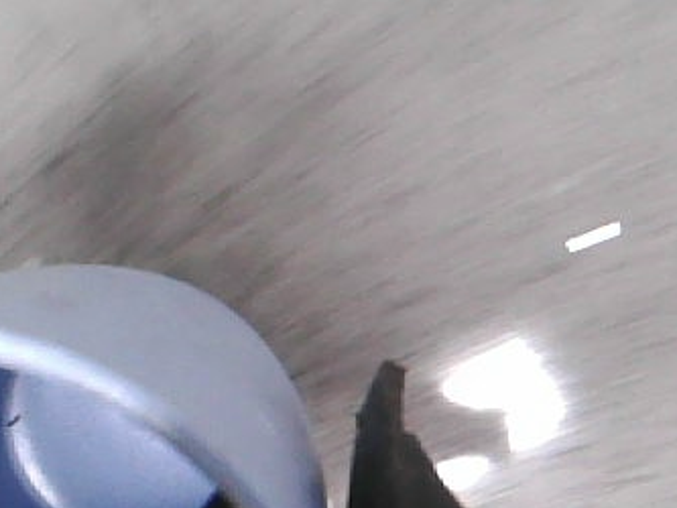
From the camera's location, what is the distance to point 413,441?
0.114 meters

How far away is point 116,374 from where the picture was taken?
3.33 inches

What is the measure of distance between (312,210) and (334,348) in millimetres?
32

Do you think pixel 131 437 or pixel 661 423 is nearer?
pixel 131 437

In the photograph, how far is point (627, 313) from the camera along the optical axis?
0.747 feet

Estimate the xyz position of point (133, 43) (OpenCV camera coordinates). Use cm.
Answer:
(-4.6, -4.8, 22.7)

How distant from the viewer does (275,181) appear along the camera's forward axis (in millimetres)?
227

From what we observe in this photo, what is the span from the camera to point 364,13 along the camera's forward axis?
22.9 centimetres

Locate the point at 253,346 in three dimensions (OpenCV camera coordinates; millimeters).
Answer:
(-15, 17, 179)

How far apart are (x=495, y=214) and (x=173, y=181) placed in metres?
0.074

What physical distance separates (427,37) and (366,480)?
0.470 feet

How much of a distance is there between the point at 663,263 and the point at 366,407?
12.3 centimetres

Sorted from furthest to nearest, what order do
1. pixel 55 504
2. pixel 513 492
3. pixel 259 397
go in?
pixel 513 492 → pixel 55 504 → pixel 259 397

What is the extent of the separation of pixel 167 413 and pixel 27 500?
0.104 metres

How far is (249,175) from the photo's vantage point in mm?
227

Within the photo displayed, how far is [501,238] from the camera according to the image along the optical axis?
8.97 inches

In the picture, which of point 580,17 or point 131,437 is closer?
point 131,437

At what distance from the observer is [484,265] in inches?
8.96

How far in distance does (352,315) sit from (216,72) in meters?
0.064

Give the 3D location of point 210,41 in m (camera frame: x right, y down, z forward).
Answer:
(-0.029, -0.048, 0.228)

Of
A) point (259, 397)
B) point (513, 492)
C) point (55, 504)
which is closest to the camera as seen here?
point (259, 397)

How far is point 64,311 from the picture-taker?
0.328 feet

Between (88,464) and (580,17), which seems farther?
(580,17)
